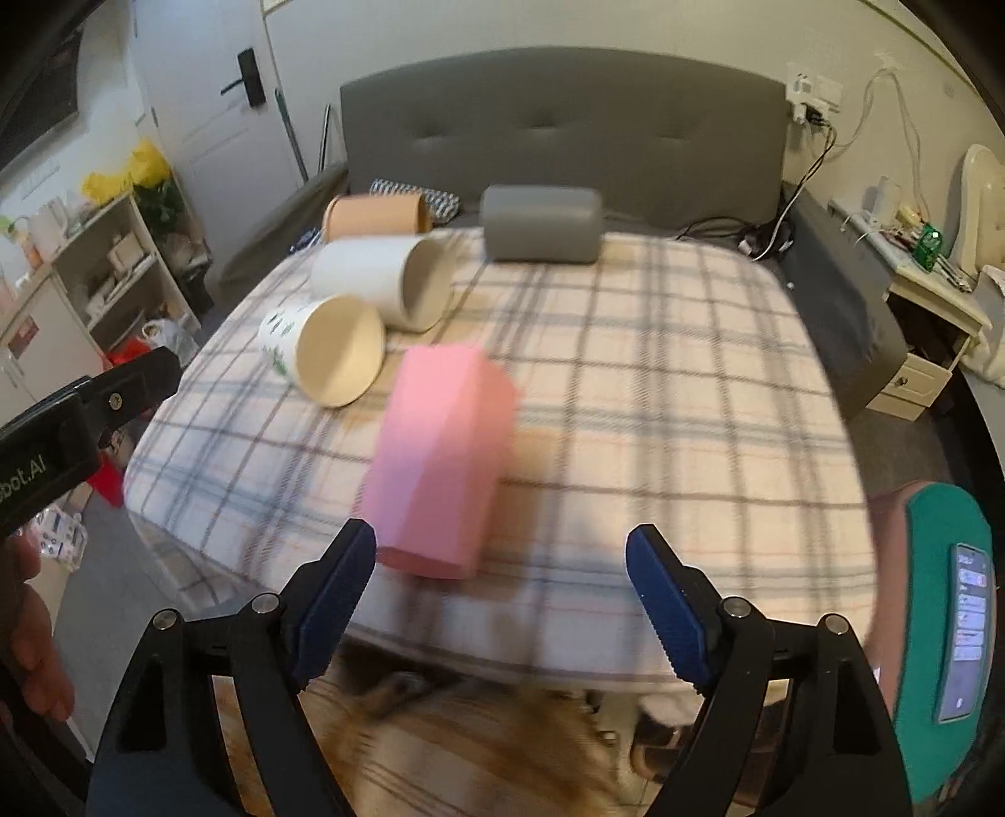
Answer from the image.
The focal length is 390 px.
- I'm trying to tell which is farther from the camera, the plaid-covered table at (659, 378) or the pink faceted cup at (440, 458). Reply in plain English.
- That would be the plaid-covered table.
- Looking at the picture, what's the actual width of the pink faceted cup at (440, 458)? Measure in centimetres. Reply in plain English.
- My estimate is 5.7 centimetres.
